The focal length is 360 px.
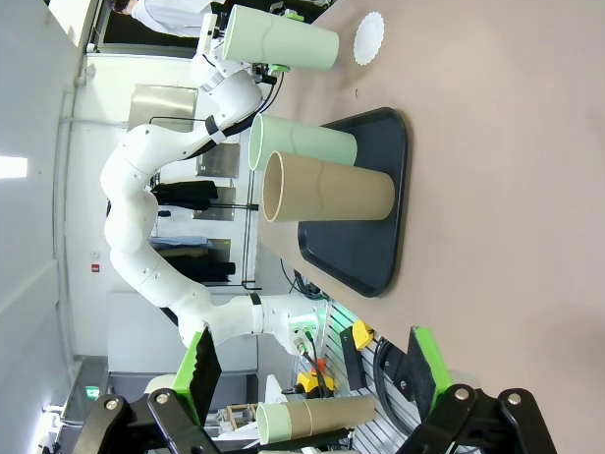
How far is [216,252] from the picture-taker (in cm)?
429.5

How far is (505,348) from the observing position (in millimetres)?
276

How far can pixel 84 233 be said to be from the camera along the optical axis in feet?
12.38

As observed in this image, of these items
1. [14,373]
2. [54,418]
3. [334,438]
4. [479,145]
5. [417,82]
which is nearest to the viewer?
[479,145]

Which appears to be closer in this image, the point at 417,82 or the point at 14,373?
the point at 417,82

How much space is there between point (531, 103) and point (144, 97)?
438.4 cm

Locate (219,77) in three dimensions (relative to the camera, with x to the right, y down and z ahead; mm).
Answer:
(-159, -288, 631)

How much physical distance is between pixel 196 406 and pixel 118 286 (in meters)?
4.53

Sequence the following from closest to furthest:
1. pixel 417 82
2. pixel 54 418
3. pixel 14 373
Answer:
pixel 417 82, pixel 14 373, pixel 54 418

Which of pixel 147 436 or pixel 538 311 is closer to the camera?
pixel 147 436

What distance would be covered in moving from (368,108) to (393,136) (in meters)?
0.10

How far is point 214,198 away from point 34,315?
234.6 centimetres

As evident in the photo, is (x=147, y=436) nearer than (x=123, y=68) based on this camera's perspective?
Yes

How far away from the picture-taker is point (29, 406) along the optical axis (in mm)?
2334

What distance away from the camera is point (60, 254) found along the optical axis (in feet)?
11.49

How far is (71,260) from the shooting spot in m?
3.75

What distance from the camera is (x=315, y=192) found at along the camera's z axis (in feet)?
1.33

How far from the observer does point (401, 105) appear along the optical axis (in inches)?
17.58

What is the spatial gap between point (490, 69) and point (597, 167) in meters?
0.15

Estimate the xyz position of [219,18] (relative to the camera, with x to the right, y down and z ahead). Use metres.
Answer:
(-0.142, -0.361, 0.531)

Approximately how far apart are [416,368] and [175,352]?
15.525 feet

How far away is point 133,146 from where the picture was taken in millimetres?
667

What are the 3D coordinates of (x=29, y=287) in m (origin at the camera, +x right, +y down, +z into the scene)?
(-2.572, 0.543, 2.625)
